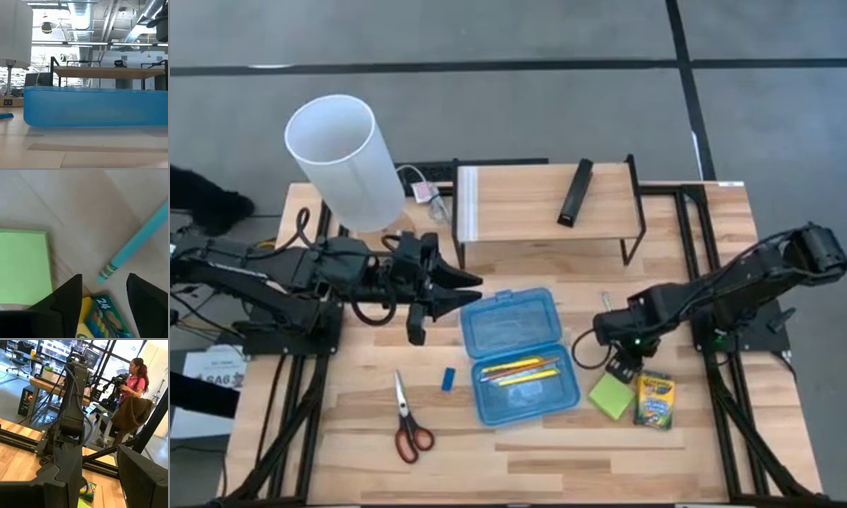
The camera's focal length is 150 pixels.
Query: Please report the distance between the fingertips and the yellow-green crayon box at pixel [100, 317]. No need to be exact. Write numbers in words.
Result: Four centimetres
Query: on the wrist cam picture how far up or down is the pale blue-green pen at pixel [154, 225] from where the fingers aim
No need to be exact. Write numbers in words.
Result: Up by four centimetres
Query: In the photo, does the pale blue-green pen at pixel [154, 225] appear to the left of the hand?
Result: No
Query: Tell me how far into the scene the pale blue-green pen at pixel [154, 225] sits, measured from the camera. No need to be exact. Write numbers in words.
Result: Nine centimetres
